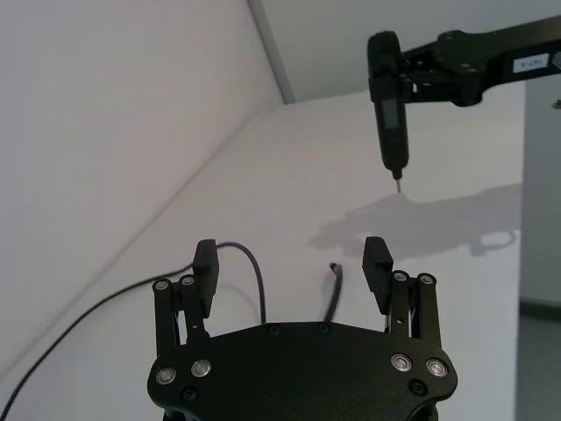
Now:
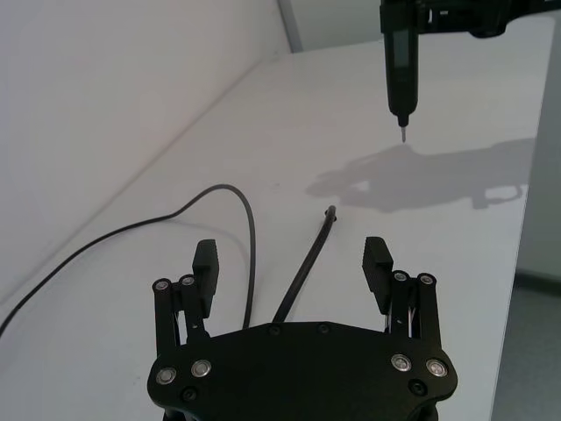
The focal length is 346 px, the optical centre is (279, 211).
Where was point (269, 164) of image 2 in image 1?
[270, 217]
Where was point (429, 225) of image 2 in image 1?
hidden
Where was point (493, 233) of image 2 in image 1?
[494, 281]
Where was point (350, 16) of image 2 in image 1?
[337, 69]
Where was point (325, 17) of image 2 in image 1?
[314, 71]
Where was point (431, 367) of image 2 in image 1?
on the gripper
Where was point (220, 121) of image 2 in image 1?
[219, 174]
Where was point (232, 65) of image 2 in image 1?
[229, 119]
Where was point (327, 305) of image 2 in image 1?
hidden
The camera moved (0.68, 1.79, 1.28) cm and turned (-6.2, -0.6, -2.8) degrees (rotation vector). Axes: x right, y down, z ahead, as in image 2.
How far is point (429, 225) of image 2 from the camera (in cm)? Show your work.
Same point in image 1: hidden, so can't triangulate
Depth by eye ≈ 30.3 cm
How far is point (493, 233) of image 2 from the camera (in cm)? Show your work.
Same point in image 1: (494, 281)
Lens distortion: small
Without the rotation = (494, 281) rotated by (6.2, 0.6, 2.8) degrees = (493, 253)
Parallax in y = 253 - 233 = 20 px
Pixels from centre = 253 - 211 = 42 px
Depth = (focal length · move down - pixels from centre · move ahead) / parallax = (346 · 1.79 - 42 · 1.28) / 20 = (619.34 - 53.76) / 20 = 565.58 / 20 = 28.3 cm
